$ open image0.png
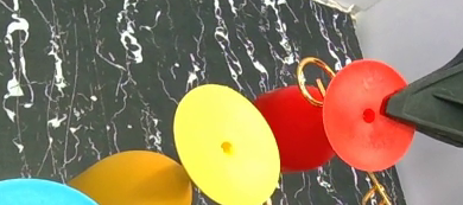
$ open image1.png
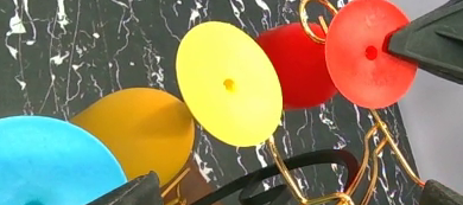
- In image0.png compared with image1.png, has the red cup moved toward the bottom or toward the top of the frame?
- Toward the bottom
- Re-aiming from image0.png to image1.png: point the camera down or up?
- Down
